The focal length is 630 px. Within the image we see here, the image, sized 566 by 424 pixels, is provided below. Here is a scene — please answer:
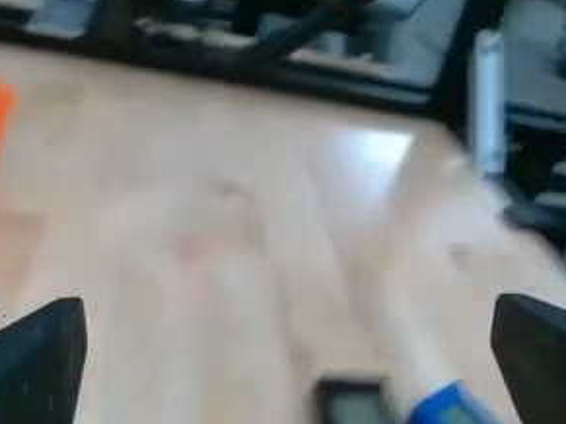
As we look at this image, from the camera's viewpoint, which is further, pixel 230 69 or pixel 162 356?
pixel 230 69

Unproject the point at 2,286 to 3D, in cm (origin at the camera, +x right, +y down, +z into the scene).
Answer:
(-14.4, 3.8, 31.2)

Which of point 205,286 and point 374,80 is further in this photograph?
point 374,80

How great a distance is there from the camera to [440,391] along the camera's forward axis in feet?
1.023

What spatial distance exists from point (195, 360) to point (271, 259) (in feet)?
0.343

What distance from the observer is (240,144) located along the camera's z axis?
52.5cm

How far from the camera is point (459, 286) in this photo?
425 millimetres

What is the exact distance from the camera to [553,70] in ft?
14.376

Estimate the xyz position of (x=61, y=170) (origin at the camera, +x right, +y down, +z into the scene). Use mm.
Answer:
(-153, -29, 421)

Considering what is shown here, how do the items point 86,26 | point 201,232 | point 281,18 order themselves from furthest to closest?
point 281,18 > point 86,26 > point 201,232

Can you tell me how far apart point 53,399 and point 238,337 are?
243 millimetres

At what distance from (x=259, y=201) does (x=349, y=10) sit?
0.268m

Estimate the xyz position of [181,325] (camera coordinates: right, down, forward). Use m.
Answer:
(-0.053, 0.059, 0.324)

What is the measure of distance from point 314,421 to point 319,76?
449mm

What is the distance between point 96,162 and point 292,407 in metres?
0.236

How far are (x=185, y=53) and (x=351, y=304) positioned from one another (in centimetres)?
35.2

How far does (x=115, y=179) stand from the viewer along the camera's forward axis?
1.401 ft

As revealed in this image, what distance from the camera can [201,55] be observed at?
2.056 feet

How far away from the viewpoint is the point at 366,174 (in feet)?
1.765

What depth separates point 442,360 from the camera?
1.166 ft

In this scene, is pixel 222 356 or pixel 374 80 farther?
pixel 374 80

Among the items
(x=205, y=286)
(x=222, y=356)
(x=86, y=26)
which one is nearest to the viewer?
(x=222, y=356)

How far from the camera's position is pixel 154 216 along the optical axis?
402mm
